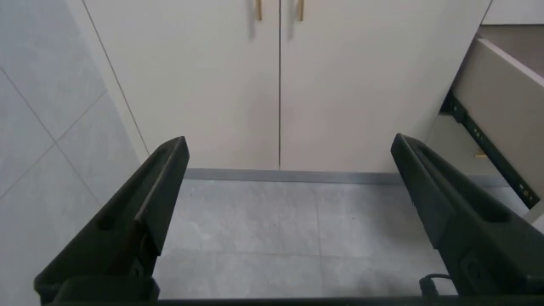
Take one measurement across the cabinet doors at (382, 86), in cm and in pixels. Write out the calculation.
True size ~ 42.0 cm
Edge pixels: (280, 86), (450, 86)
Size in the image = 450 - 280 = 170 px
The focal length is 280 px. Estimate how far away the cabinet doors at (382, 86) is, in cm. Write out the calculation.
Distance = focal length * true size / size in the image = 280 * 42.0 / 170 = 69.2 cm
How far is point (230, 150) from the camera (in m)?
0.863
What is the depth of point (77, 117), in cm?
61.7
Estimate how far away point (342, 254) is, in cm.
81.6
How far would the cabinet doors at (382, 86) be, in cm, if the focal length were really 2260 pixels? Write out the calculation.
Distance = focal length * true size / size in the image = 2260 * 42.0 / 170 = 558.4 cm
